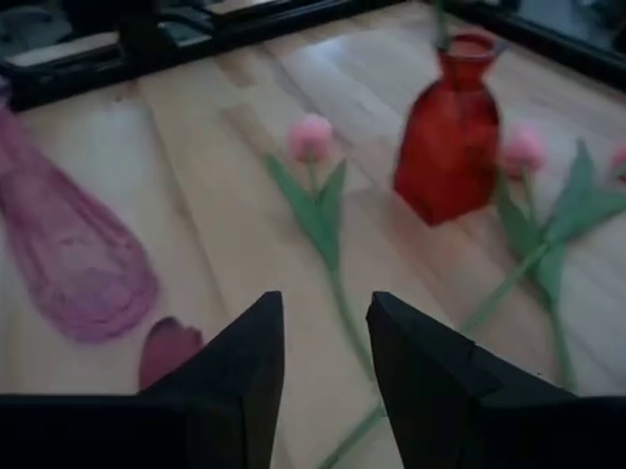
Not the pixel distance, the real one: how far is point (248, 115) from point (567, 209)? roughly 27 centimetres
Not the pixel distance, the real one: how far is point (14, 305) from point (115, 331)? roughly 8 centimetres
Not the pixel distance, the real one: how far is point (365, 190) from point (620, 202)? roughly 17 centimetres
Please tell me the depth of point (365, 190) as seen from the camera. roughly 32 centimetres
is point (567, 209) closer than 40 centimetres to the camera yes
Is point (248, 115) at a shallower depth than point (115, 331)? no
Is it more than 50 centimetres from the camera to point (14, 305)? no
